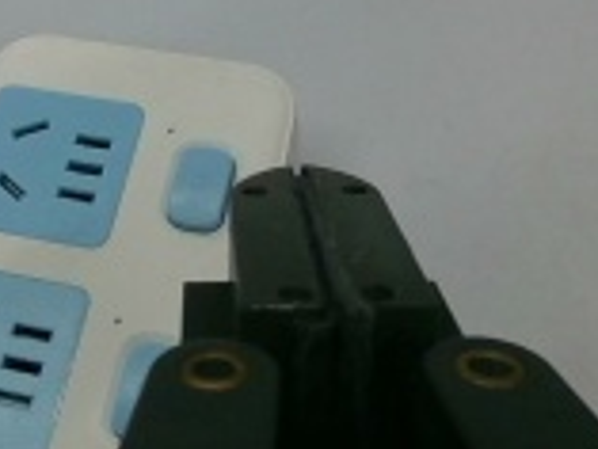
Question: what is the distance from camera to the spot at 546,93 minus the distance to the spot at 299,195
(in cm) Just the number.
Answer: 9.4

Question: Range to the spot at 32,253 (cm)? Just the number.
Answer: 16.3

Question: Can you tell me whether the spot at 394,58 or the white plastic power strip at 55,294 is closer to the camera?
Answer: white plastic power strip at 55,294

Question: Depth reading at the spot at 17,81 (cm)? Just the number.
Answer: 17.9

